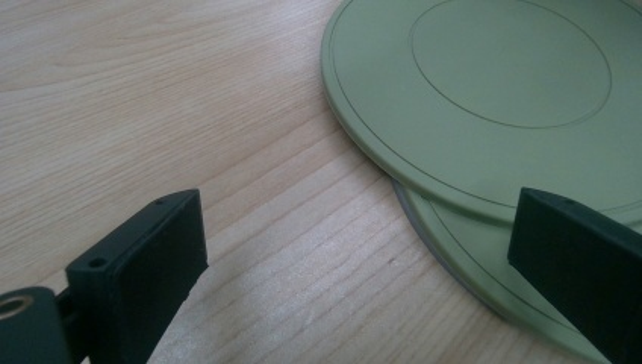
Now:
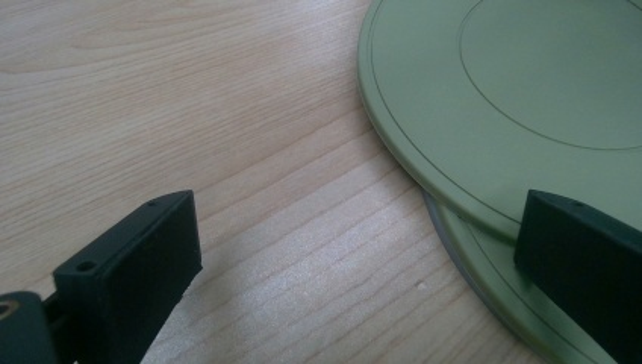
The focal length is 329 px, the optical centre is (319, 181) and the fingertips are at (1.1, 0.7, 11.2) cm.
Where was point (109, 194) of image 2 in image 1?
[99, 200]
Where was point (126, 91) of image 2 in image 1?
[109, 104]
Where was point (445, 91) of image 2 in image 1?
[405, 89]
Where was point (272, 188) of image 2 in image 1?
[253, 185]
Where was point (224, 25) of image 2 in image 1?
[201, 38]
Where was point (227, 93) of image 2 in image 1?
[207, 101]
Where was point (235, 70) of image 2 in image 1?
[213, 79]
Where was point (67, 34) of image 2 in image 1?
[47, 52]
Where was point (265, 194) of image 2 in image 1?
[248, 191]
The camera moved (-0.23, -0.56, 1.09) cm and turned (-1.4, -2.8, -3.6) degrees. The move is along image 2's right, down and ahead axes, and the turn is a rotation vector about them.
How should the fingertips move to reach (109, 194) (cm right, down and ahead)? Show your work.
Same point in image 1: (99, 200)
Lens distortion: small
Without the rotation = (99, 200) rotated by (1.4, 2.8, 3.6) degrees = (121, 179)
Shift in y = 179 − 194 = -15 px
Pixels from centre = 179 − 181 = -2 px
Depth = (focal length × move down − pixels from centre × move ahead) ÷ shift = (329 × (-0.56) − (-2) × 1.09) ÷ (-15) = (-184.24 − (-2.18)) ÷ (-15) = -182.06 ÷ (-15) = 12.1 cm
Right of the camera = (x − centre x) × depth ÷ focal length = (109 − 319) × 12.1 ÷ 329 = -7.7 cm
Down from the camera = (y − centre y) × depth ÷ focal length = (194 − 181) × 12.1 ÷ 329 = 0.5 cm
Offset = (right, down, depth) − fingertips = (-7.7, 0.5, 12.1) − (1.1, 0.7, 11.2) = (-8.8, -0.2, 0.9) cm
If I closed now, would that point be between the fingertips? no
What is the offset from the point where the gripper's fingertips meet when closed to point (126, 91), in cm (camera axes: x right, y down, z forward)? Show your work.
Same point in image 1: (109, 104)
Lens distortion: small, but the shift is too small to rely on once the turn is undone
Depth by eye ≈ 13.9 cm
Right of the camera = (x − centre x) × depth ÷ focal length = (126 − 319) × 13.9 ÷ 329 = -8.2 cm
Down from the camera = (y − centre y) × depth ÷ focal length = (91 − 181) × 13.9 ÷ 329 = -3.8 cm
Offset = (right, down, depth) − fingertips = (-8.2, -3.8, 13.9) − (1.1, 0.7, 11.2) = (-9.3, -4.5, 2.7) cm
If I closed now, would that point be between the fingertips? no
